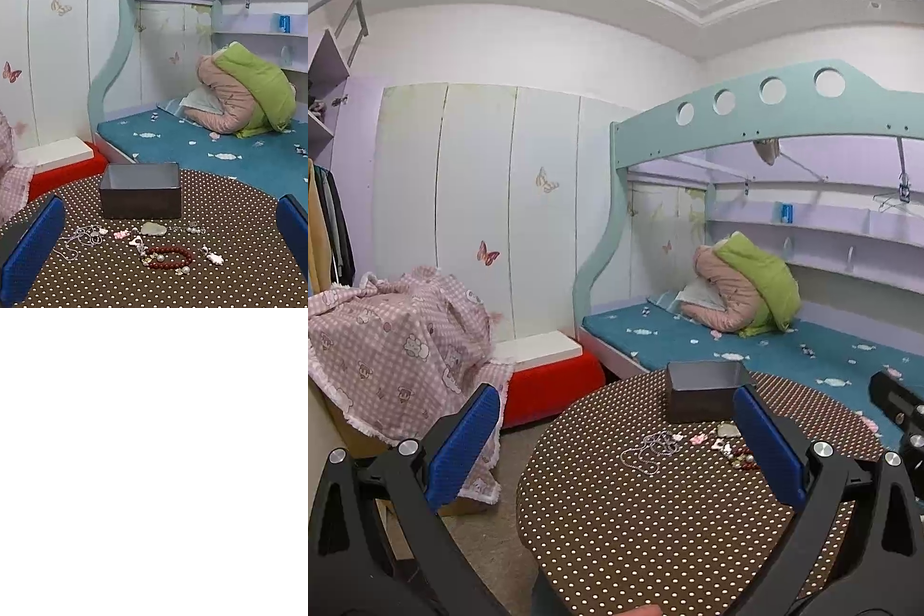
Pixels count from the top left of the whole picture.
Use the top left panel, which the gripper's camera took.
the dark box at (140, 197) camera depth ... 0.45 m.
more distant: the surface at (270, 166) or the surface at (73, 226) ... The surface at (270, 166).
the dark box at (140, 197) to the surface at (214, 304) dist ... 0.22 m.
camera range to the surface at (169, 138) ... 1.55 m.
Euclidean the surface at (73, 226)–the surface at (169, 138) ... 1.14 m.
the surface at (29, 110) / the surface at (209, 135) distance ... 1.15 m.
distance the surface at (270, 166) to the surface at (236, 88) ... 0.54 m.
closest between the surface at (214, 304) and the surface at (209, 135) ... The surface at (214, 304).
